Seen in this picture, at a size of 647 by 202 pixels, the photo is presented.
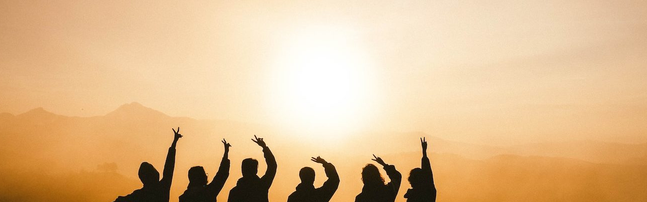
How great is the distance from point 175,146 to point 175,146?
0.14 m

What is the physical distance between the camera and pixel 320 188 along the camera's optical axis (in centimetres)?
673

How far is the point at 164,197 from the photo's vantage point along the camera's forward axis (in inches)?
272

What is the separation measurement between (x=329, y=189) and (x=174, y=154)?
9.39ft

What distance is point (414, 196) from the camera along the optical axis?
7028mm

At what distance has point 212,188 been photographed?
671 cm

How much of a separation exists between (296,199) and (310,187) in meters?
0.32

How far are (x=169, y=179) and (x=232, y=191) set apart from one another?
3.66 ft

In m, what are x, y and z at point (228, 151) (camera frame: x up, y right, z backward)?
(-0.87, -1.65, -6.83)

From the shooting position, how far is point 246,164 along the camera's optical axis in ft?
22.2

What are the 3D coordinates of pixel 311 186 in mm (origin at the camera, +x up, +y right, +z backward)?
(-1490, -215, -6821)

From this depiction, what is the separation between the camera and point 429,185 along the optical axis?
7.00m

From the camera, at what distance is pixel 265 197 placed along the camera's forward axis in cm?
692

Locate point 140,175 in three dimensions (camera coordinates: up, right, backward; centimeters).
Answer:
(-125, -306, -661)

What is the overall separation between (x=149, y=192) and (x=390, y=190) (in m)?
4.18

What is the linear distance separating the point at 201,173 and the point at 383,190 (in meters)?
3.15

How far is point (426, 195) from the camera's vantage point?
22.9 ft

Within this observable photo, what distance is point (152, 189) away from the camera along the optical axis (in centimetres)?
684
